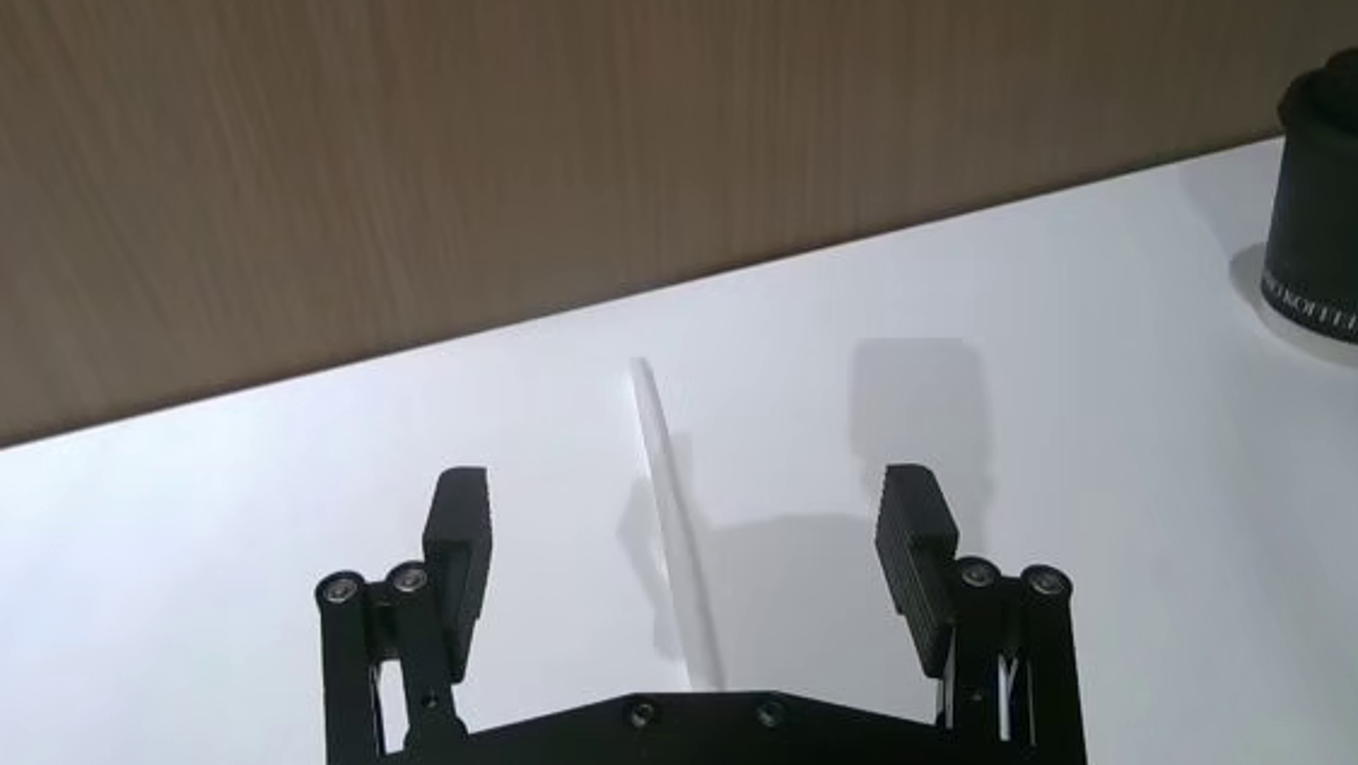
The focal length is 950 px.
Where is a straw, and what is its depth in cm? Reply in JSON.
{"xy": [674, 517], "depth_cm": 32.9}
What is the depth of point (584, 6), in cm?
37.9
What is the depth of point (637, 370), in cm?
40.2
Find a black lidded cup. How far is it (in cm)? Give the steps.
Position in the image: (1354, 240)
Opposite edges: (1343, 51), (1343, 341)
Span in pixels = 341 − 51 = 290 px
Real span ≈ 10.9 cm
Depth = focal length × real span ÷ span in pixels = 950 × 10.9 ÷ 290 = 35.7 cm
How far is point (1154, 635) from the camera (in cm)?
27.6
